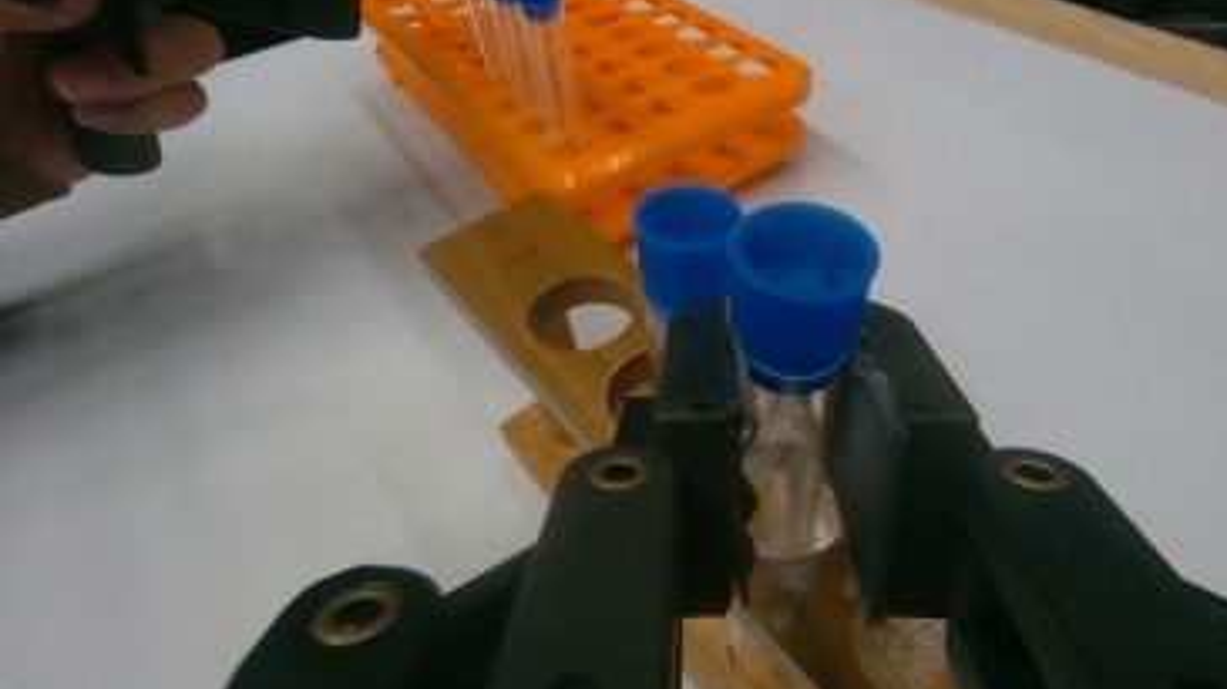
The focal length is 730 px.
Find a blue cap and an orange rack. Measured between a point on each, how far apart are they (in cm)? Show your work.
Blue cap: pixel (805, 253), depth ≈ 7.8 cm
Orange rack: pixel (694, 95), depth ≈ 29.1 cm
Gap in the image plane ≈ 8.5 cm
Depth gap = 29.1 − 7.8 = 21.3 cm
Distance = √(gap in the image plane² + depth gap²) = √(8.5² + 21.3²) = 22.9 cm
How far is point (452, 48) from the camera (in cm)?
34.5
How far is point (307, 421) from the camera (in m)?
0.250
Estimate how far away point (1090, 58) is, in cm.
38.1
